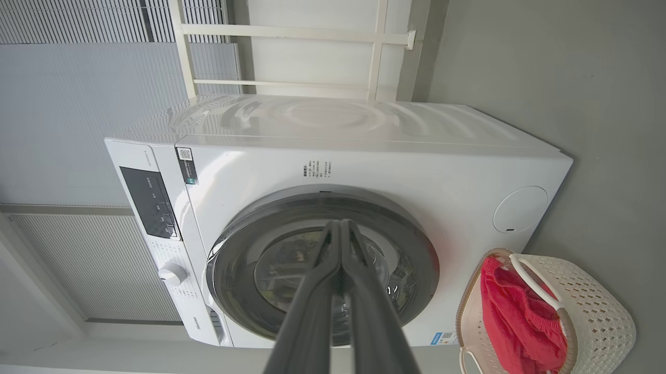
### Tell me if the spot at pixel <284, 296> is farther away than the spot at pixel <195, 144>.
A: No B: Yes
B

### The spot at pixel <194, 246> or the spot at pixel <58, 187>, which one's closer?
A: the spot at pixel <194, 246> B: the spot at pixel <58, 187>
A

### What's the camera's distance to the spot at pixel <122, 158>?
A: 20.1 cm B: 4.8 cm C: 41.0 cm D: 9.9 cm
C

